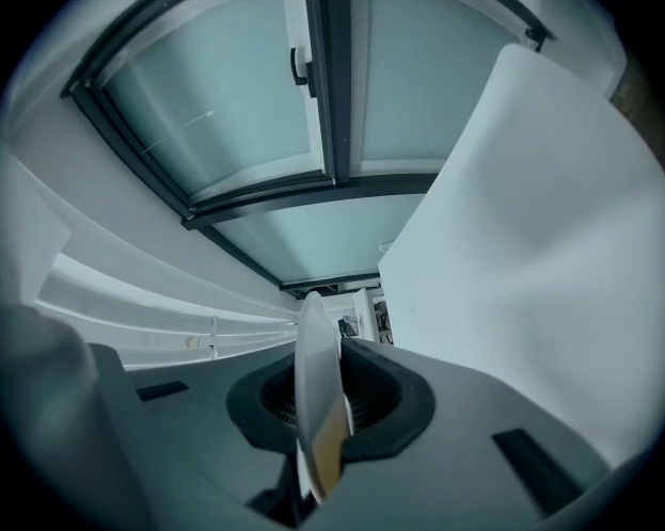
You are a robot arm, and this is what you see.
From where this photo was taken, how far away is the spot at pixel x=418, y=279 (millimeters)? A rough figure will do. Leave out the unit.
397

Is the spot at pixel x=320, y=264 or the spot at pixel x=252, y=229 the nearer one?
spot at pixel x=252, y=229

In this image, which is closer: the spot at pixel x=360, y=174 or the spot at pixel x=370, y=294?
spot at pixel x=360, y=174

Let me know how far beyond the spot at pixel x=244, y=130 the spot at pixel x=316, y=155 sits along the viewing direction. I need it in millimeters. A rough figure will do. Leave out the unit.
156

